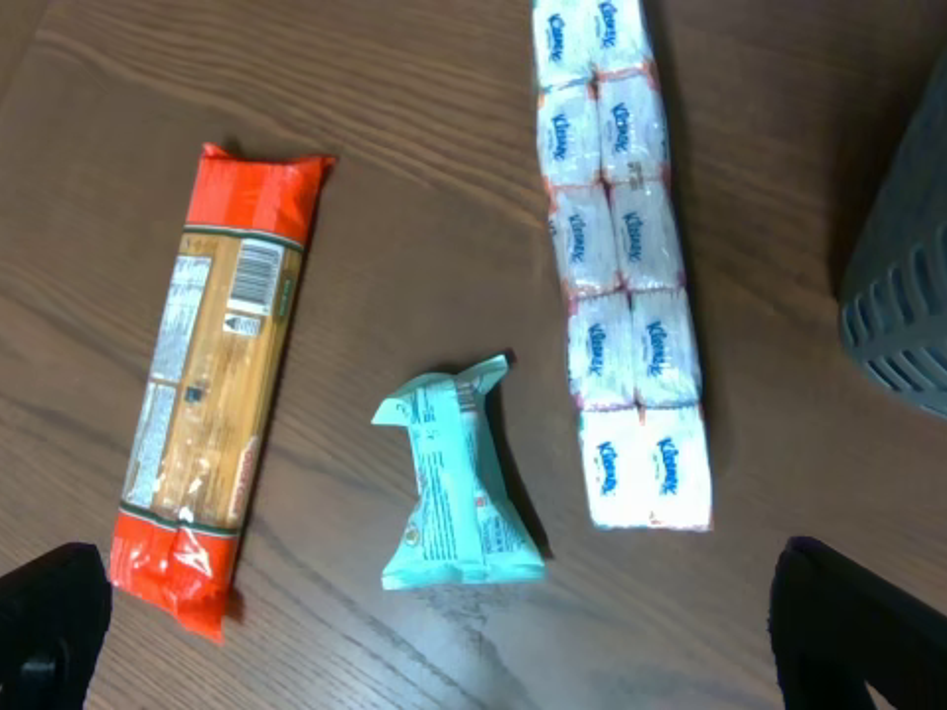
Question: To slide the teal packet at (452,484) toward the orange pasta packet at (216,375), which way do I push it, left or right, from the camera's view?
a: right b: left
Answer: b

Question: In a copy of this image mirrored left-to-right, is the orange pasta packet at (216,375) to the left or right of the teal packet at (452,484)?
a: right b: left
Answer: a

